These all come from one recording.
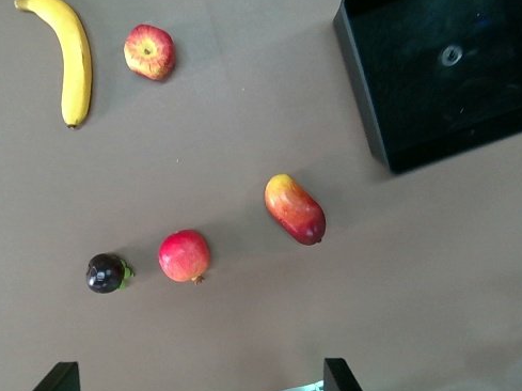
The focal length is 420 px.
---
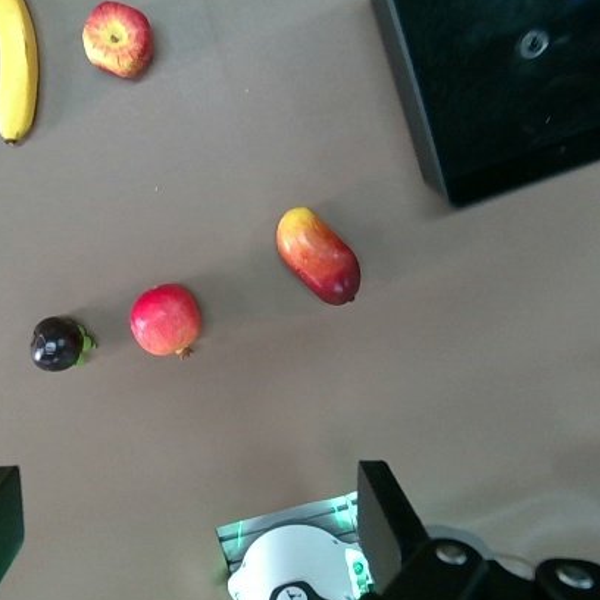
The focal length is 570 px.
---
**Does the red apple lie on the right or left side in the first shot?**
left

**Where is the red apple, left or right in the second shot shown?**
left

